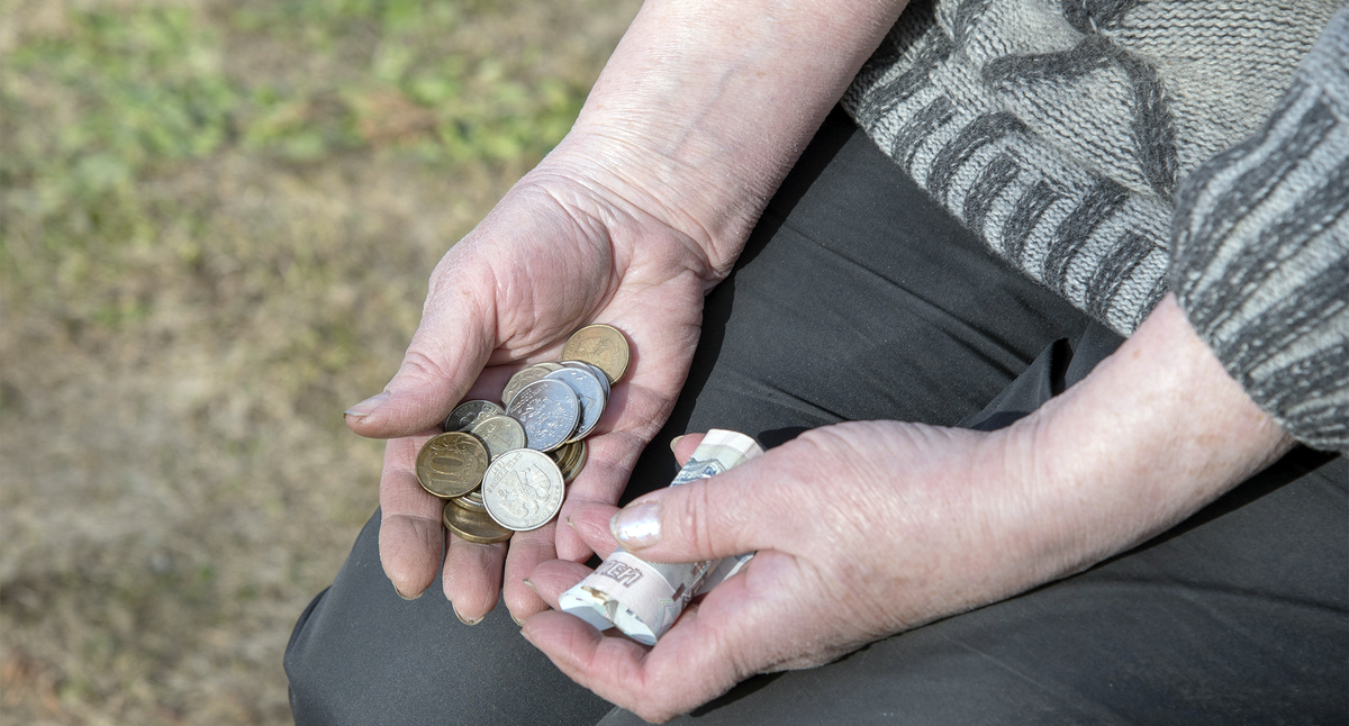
<question>Give me the width of the rolled-up paper money, please. Reply in plain English.</question>
<answer>I'd say 26 mm.</answer>
<question>To grasp the pile of coin, what opening width is needed? Reply in plain English.</question>
<answer>The pile of coin: about 42 mm.</answer>
<question>In terms of depth, which comes first from the camera: the pile of coin or the rolled-up paper money? Reply in plain English.</question>
<answer>It looks like the rolled-up paper money is nearer.</answer>
<question>distance from the pile of coin at 522,442 to the rolled-up paper money at 659,583? Reply in plain English.</question>
<answer>The distance is about 96 mm.</answer>
